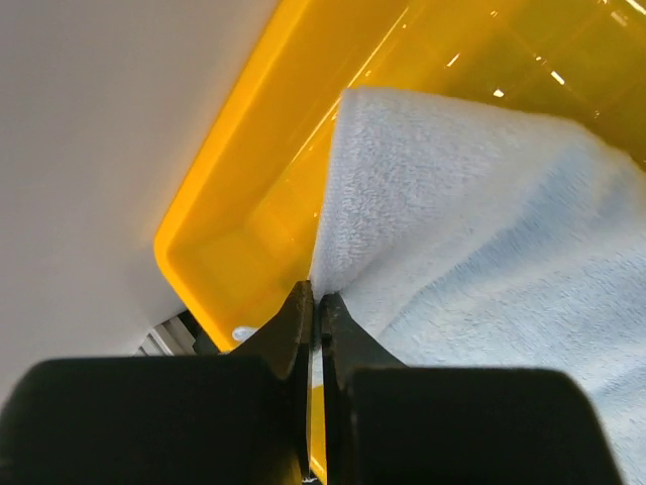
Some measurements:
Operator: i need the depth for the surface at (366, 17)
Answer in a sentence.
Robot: In this image, the depth of the surface at (366, 17) is roughly 6.5 inches.
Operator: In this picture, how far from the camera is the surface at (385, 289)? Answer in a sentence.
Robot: In camera coordinates, the surface at (385, 289) has a depth of 6.1 inches.
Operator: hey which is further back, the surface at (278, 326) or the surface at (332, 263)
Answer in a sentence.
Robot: Looking at the surface at (278, 326) and the surface at (332, 263), the one further back is the surface at (332, 263).
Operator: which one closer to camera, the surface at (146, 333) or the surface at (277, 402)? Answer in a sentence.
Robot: In the comparison between the surface at (146, 333) and the surface at (277, 402), the closer to the camera is the surface at (277, 402).
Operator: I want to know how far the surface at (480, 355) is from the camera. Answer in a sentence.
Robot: The distance between the lens and the surface at (480, 355) is 6.8 inches.
